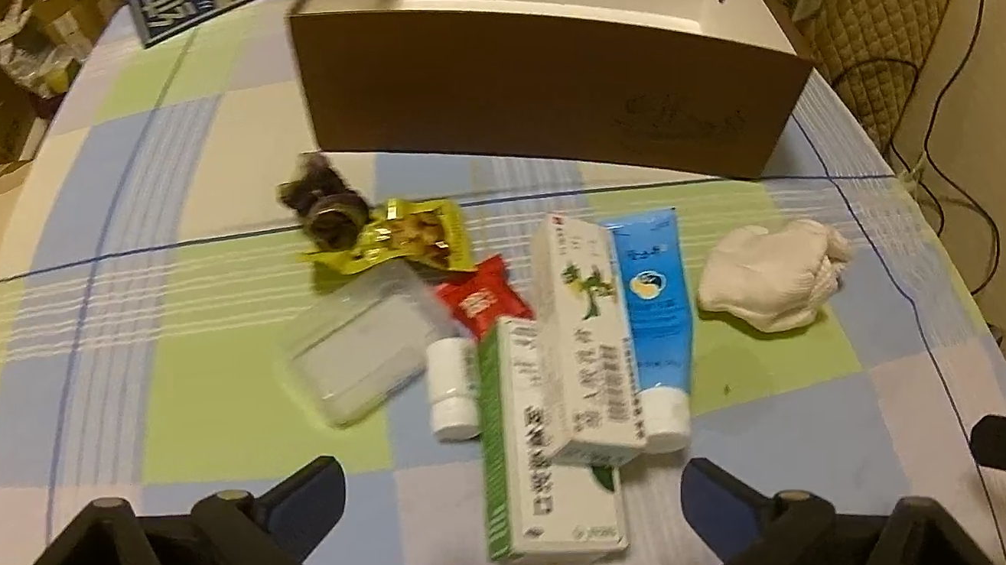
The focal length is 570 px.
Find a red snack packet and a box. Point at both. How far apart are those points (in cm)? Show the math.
Red snack packet: at (483, 298), depth ≈ 31.2 cm
Box: at (487, 29), depth ≈ 29.9 cm
Difference across the image ≈ 15.7 cm
Depth difference = 31.2 − 29.9 = 1.3 cm
Straight-line distance = √(difference across the image² + depth difference²) = √(15.7² + 1.3²) = 15.8 cm
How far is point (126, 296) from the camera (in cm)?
32.0
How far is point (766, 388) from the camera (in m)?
0.307
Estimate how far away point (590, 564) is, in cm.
25.4
